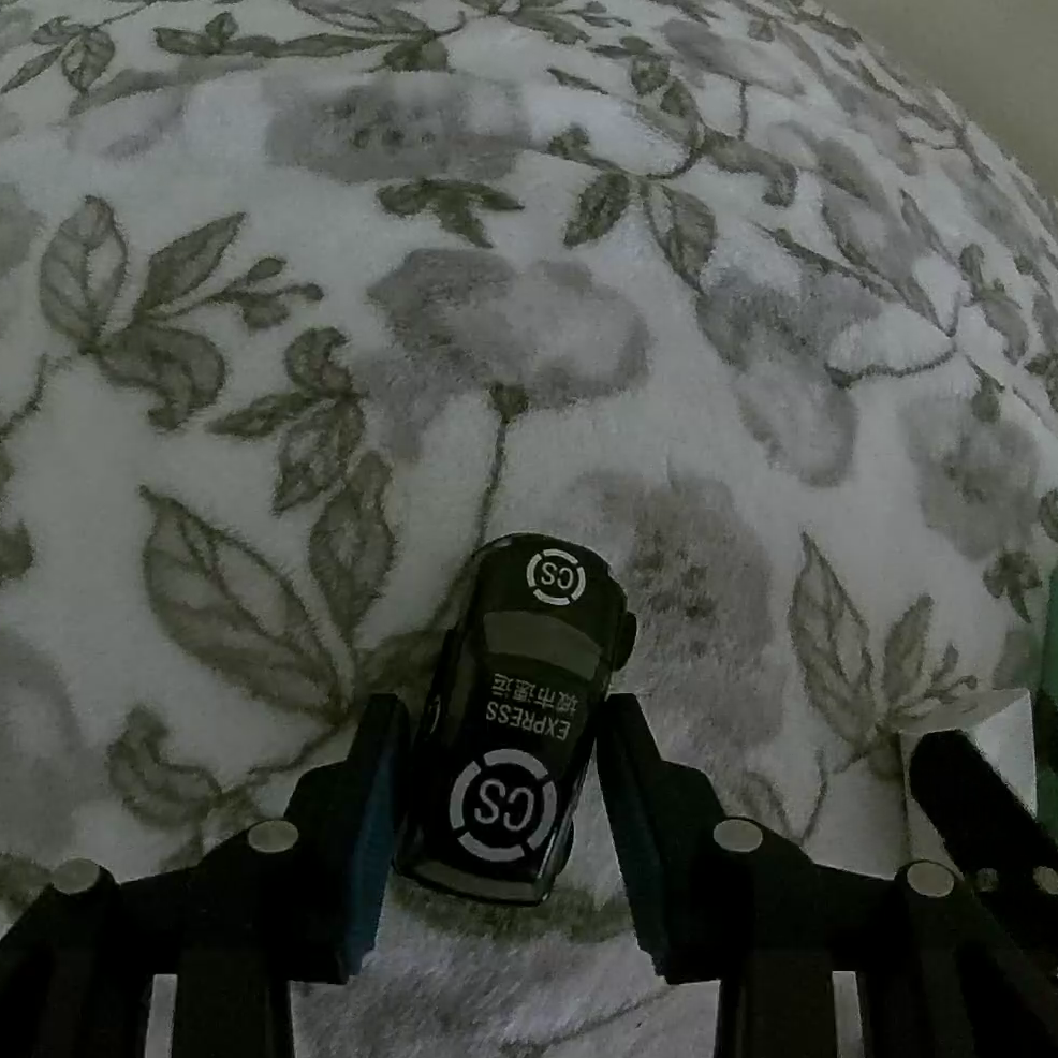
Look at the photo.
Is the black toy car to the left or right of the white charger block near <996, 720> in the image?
Left.

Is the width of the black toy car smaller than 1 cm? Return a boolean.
False

